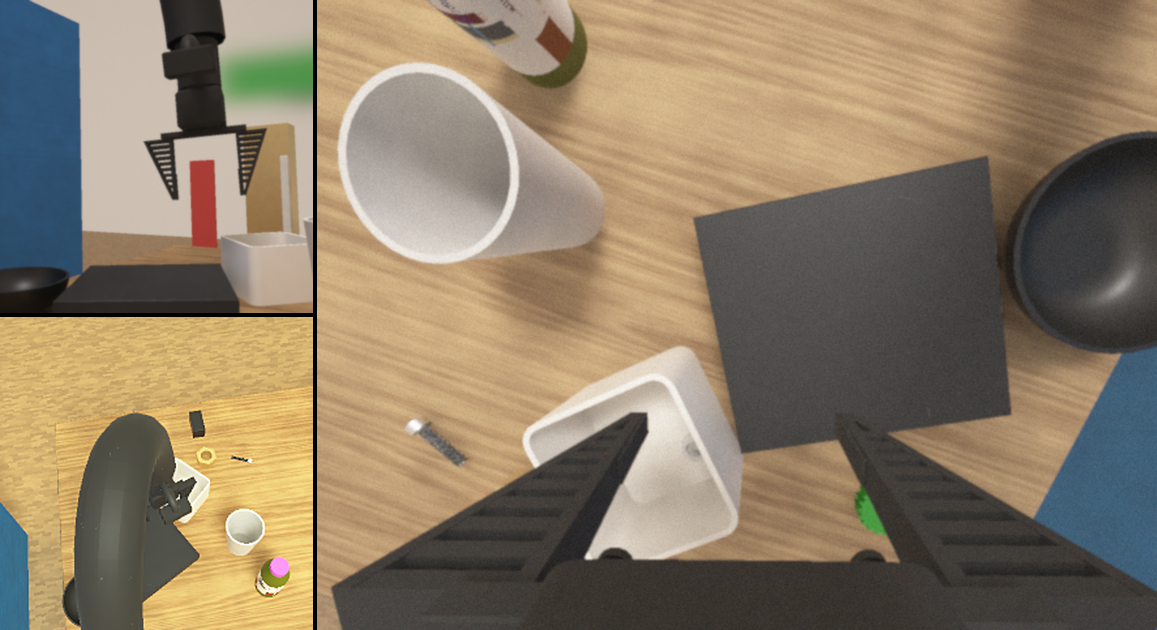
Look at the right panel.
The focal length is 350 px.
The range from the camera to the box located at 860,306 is 187 mm.
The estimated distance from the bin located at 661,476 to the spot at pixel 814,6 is 303 mm.
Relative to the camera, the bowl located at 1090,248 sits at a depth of 198 mm.
